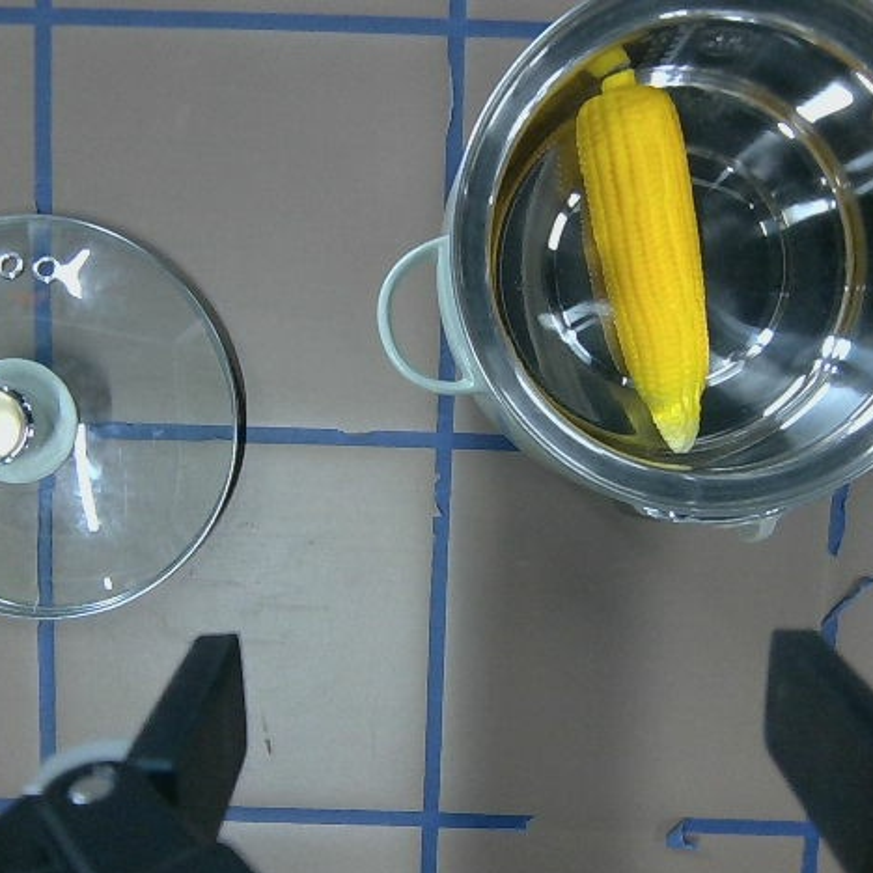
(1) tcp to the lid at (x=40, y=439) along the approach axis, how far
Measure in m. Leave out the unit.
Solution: 0.310
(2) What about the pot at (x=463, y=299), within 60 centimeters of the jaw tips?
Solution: yes
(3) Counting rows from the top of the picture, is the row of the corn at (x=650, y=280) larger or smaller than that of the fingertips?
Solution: smaller
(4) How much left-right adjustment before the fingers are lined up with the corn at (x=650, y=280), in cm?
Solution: 8.3 to the right
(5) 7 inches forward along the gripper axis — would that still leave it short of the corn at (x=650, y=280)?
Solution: yes
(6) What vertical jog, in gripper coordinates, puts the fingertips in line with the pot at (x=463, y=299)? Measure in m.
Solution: 0.054 up
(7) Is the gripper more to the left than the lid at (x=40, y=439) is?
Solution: no
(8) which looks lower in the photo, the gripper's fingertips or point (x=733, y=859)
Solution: point (x=733, y=859)
